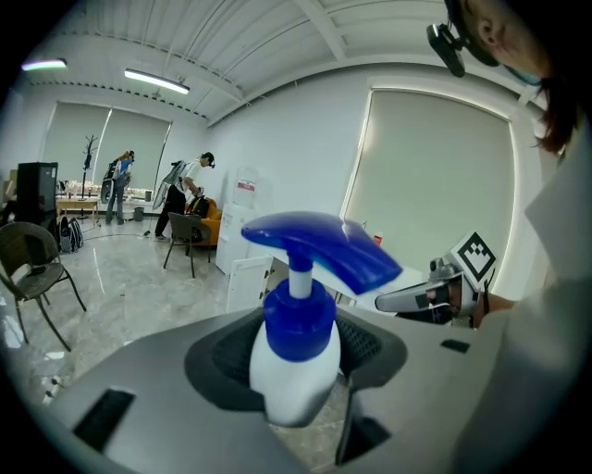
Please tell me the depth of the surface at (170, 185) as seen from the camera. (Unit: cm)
151 cm
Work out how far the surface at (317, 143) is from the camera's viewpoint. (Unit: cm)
135 cm
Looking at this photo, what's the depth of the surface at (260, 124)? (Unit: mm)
1843 mm
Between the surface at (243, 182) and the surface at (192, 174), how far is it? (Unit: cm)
100 cm
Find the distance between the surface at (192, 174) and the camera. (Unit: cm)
170 cm
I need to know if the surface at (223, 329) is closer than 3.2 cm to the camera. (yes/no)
no
